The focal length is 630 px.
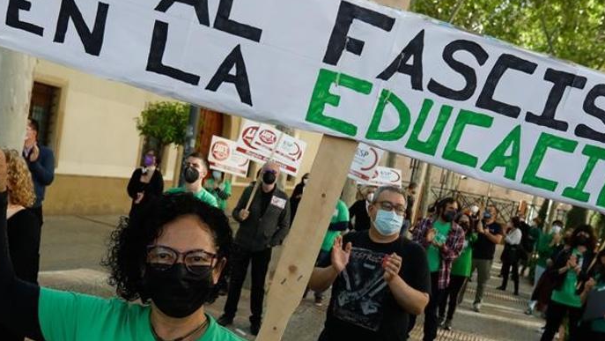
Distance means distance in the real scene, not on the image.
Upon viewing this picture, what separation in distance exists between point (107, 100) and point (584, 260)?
11.0 meters

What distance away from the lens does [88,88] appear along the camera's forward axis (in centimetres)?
1401

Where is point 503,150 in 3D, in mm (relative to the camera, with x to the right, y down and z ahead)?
(574, -55, 1874)

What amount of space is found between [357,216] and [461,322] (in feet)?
7.73

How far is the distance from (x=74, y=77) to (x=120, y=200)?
3536 millimetres

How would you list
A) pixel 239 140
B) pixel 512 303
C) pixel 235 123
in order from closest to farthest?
pixel 239 140 < pixel 512 303 < pixel 235 123

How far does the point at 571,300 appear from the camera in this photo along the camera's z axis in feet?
24.4

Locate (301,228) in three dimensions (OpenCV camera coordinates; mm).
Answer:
(-4, 159, 1701)

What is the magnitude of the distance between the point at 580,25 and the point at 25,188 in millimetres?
20329

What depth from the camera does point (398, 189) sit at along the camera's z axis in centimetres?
395

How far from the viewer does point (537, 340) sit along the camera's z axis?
385 inches

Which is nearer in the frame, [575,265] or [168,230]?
[168,230]

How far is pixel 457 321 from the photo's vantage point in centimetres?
1011

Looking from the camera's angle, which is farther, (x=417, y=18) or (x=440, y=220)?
(x=440, y=220)

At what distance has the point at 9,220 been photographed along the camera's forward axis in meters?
2.81

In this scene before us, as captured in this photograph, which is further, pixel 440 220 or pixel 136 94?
pixel 136 94

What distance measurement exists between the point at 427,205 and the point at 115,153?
15539 mm

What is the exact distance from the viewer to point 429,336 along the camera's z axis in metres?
7.51

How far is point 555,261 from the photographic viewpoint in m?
8.72

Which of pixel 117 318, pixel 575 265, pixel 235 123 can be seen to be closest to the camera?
pixel 117 318

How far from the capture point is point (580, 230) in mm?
8096

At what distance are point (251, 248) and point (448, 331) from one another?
365cm

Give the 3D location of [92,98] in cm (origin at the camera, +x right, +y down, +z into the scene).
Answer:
(-484, -166, 1420)
